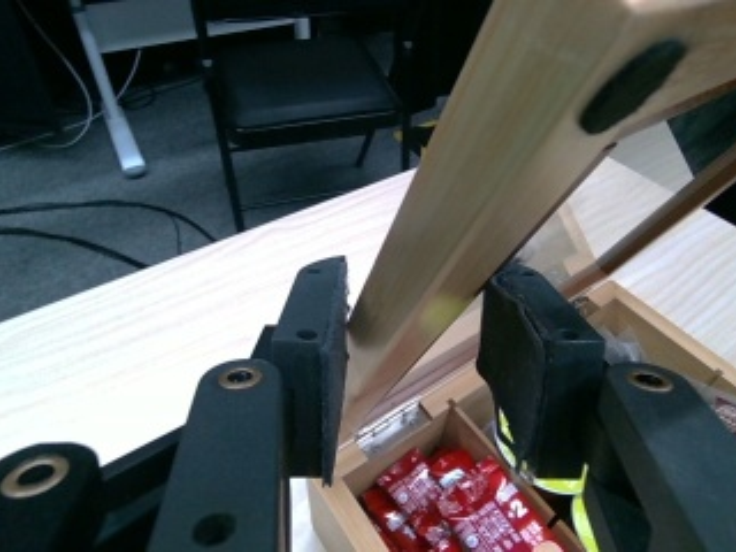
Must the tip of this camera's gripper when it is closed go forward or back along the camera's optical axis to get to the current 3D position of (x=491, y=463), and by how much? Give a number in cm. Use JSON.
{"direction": "forward", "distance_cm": 12.4}

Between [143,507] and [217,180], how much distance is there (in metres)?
1.655

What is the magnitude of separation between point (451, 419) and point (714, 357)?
0.158m

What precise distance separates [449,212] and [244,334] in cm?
32.9

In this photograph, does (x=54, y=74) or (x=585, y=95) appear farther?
(x=54, y=74)

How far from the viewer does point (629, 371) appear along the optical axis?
7.0 cm

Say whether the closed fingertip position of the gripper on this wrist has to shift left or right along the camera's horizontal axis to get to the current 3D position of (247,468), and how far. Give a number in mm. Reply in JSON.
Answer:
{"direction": "left", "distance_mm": 25}

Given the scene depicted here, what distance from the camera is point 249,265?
0.431 meters

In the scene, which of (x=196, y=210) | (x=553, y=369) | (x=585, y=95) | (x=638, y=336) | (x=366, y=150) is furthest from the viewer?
(x=366, y=150)

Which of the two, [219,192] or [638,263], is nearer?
[638,263]

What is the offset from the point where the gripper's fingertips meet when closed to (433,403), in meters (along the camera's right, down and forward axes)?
(0.022, 0.059, 0.142)

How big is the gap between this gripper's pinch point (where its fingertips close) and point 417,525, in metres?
0.158

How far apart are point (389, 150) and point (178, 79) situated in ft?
3.417

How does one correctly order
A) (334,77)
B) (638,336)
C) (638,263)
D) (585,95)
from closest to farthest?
1. (585,95)
2. (638,336)
3. (638,263)
4. (334,77)

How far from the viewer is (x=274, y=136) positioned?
108.4cm

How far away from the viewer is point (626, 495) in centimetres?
7.0

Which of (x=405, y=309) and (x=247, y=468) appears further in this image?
(x=405, y=309)

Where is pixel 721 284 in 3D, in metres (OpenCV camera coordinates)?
(0.308, 0.007, 0.428)

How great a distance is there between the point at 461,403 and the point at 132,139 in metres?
1.775

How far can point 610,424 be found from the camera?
66 mm

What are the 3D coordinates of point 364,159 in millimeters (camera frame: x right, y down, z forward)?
(-11, -403, 1727)

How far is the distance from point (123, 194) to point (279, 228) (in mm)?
1295

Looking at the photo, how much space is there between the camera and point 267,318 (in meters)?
0.389

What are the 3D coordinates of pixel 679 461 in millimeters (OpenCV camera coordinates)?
(34, 20, 54)

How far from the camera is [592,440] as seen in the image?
0.075m

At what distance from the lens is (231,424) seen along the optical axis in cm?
6.1

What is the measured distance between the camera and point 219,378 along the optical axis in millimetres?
69
